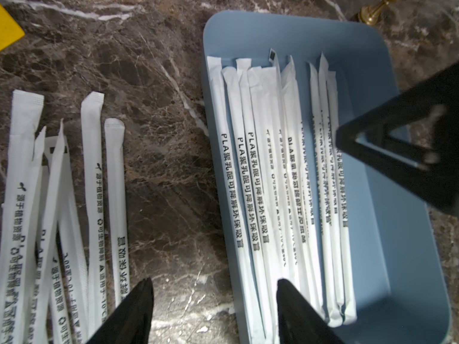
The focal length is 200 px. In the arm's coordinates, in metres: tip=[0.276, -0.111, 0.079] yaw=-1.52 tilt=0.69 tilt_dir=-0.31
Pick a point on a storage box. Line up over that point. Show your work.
Storage box: pixel (401, 327)
Spot straight below the gripper: (186, 257)
Gap right in the picture ≈ 0.193 m
Gap up in the picture ≈ -0.063 m
Picture right, in the arm's axes = (cos(yaw), sin(yaw)) = (cos(-1.52), sin(-1.52)) = (0.051, -0.999)
Picture up, in the arm's axes = (-sin(yaw), cos(yaw)) = (0.999, 0.051)
Move = gap right * picture right + gap up * picture up = 0.193 * (0.051, -0.999) + (-0.063) * (0.999, 0.051) = (-0.053, -0.196) m
Target = tip + move = (0.276, -0.111) + (-0.053, -0.196) = (0.223, -0.307) m
Length of the move = sqrt((-0.053)^2 + (-0.196)^2) = 0.203 m
Already lined up (within 0.02 m)? 0.203 >= 0.02, so no
